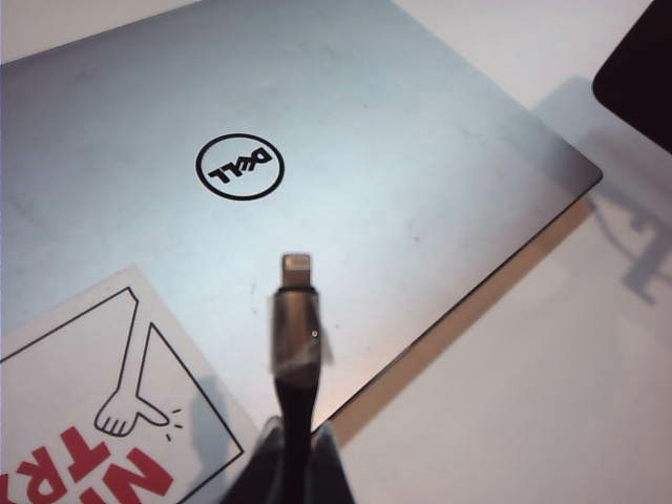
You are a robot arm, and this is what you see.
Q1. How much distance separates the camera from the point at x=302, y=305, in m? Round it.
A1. 0.09 m.

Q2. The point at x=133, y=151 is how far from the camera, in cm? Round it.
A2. 22 cm.

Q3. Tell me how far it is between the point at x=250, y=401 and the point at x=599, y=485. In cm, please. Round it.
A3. 15 cm.

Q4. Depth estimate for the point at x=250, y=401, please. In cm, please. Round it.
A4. 17 cm.

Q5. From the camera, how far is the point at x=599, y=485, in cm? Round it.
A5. 20 cm.

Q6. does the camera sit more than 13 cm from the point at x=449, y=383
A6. Yes.

